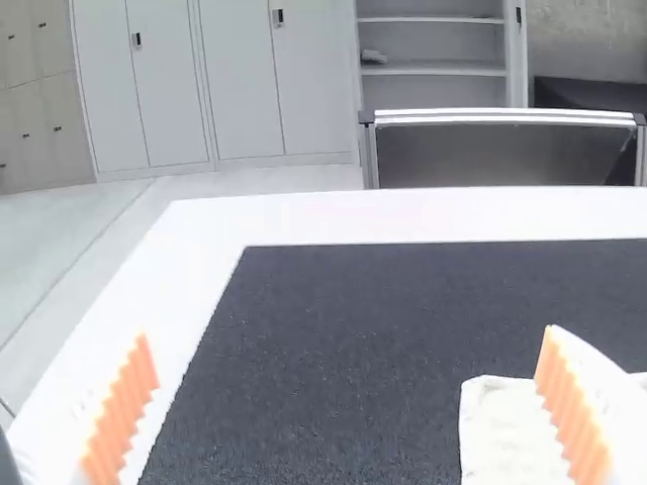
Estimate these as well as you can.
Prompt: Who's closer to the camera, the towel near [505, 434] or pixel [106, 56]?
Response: towel near [505, 434]

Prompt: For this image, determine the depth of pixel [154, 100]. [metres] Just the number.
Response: 3.577

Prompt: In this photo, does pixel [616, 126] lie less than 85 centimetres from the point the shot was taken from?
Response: no

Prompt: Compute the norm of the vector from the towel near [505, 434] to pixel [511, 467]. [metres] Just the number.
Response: 0.040

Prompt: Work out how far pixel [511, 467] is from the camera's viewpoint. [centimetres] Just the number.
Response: 43.0

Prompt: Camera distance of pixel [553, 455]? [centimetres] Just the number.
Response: 43.4

